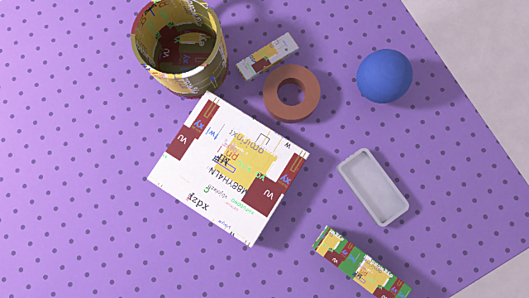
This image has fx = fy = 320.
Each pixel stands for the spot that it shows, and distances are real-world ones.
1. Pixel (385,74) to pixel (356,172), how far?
10.8 cm
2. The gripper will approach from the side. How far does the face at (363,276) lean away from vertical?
90 deg
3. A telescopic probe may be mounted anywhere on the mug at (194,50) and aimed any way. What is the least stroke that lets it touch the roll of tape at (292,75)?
4.6 cm
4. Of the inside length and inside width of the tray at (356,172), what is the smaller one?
3.3 cm
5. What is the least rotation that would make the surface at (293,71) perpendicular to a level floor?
90 deg
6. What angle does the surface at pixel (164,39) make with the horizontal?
87 deg
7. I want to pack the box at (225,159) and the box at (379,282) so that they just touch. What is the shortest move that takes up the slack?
5.5 cm
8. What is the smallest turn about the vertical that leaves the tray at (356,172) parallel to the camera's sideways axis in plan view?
55 deg
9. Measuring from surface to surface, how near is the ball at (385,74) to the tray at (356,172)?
5.0 cm
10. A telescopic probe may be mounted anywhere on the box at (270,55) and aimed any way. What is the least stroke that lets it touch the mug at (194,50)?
0.8 cm
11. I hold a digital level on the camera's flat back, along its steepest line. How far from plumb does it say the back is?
82 deg
